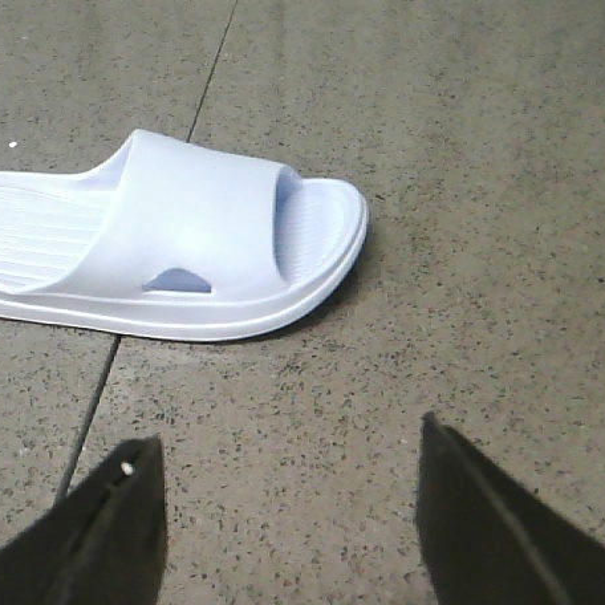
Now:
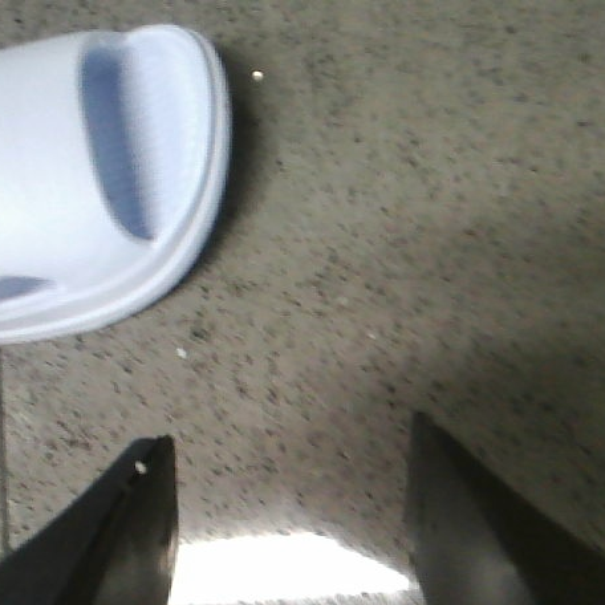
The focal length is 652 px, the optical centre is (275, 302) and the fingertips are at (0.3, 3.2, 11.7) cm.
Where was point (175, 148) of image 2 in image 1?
[320, 242]
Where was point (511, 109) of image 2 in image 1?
[549, 294]
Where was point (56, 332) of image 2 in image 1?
[177, 335]
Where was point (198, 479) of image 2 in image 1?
[265, 465]
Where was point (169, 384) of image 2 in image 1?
[257, 393]
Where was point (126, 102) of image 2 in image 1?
[287, 216]
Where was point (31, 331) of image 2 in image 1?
[160, 326]
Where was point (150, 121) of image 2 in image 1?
[302, 229]
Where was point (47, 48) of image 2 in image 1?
[257, 163]
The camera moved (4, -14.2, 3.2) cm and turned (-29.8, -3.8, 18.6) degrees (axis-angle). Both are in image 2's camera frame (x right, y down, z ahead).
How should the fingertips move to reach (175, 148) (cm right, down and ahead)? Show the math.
Same point in image 1: (320, 242)
Lens distortion: small
Without the rotation = (320, 242) rotated by (29.8, 3.8, -18.6) degrees = (288, -174)
Shift in y = -174 − 148 = -322 px
Pixels from centre = -174 − 302 = -476 px
Depth = (focal length × move down − pixels from centre × move ahead) / shift = (652 × (-14.2) − (-476) × 3.2) / (-322) = (-9258.4 − (-1523.2)) / (-322) = -7735.2 / (-322) = 24.0 cm
Right of the camera = (x − centre x) × depth / focal length = (175 − 275) × 24.0 / 652 = -3.7 cm
Down from the camera = (y − centre y) × depth / focal length = (148 − 302) × 24.0 / 652 = -5.7 cm
From the fingertips = (right, down, depth) − fingertips = (-3.7, -5.7, 24.0) − (0.3, 3.2, 11.7) = (-4.0, -8.9, 12.3) cm
Is that point where the fingertips would close? no
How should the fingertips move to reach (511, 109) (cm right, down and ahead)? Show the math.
Same point in image 1: (549, 294)
Lens distortion: small
Without the rotation = (549, 294) rotated by (29.8, 3.8, -18.6) degrees = (580, -210)
Shift in y = -210 − 109 = -319 px
Pixels from centre = -210 − 302 = -512 px
Depth = (focal length × move down − pixels from centre × move ahead) / shift = (652 × (-14.2) − (-512) × 3.2) / (-319) = (-9258.4 − (-1638.4)) / (-319) = -7620 / (-319) = 23.9 cm
Right of the camera = (x − centre x) × depth / focal length = (511 − 275) × 23.9 / 652 = 8.7 cm
Down from the camera = (y − centre y) × depth / focal length = (109 − 302) × 23.9 / 652 = -7.1 cm
From the fingertips = (right, down, depth) − fingertips = (8.7, -7.1, 23.9) − (0.3, 3.2, 11.7) = (8.4, -10.3, 12.2) cm
Is that point where the fingertips would close? no
